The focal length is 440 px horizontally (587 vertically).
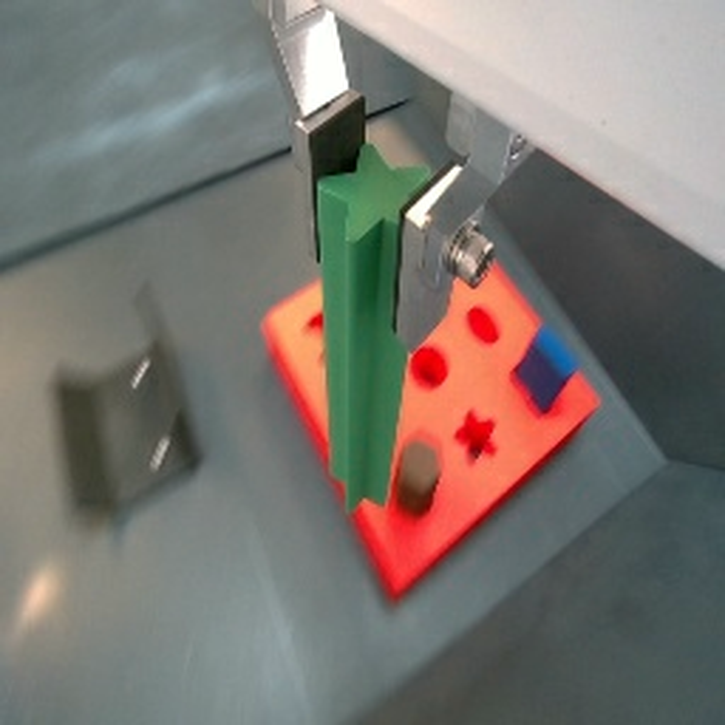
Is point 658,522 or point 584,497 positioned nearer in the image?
point 658,522

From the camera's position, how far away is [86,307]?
19.59 inches

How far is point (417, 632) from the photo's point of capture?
14.53 inches

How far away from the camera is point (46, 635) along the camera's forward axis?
0.36m

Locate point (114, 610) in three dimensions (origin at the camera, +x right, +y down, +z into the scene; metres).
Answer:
(-0.203, 0.158, 0.371)

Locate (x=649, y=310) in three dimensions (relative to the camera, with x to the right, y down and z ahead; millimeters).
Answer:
(284, -38, 420)

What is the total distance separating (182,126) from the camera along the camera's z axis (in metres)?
0.56

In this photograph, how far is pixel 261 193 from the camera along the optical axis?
1.889ft

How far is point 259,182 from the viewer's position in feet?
1.92

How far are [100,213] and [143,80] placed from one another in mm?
132

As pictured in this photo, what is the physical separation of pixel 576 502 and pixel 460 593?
134 mm

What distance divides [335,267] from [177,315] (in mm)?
397

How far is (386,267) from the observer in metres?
0.14

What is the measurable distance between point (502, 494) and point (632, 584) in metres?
0.11

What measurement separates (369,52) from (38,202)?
44.9 cm

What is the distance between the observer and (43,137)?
51.1cm

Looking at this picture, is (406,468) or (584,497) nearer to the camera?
(406,468)

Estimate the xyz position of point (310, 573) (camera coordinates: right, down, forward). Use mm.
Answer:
(-39, 139, 387)

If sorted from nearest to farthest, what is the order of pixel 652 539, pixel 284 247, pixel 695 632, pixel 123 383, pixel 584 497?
pixel 695 632
pixel 652 539
pixel 584 497
pixel 123 383
pixel 284 247

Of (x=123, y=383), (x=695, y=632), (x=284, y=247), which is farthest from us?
(x=284, y=247)

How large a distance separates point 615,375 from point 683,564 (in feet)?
0.56

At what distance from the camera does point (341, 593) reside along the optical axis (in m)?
0.38

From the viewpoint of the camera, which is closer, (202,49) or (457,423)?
(457,423)
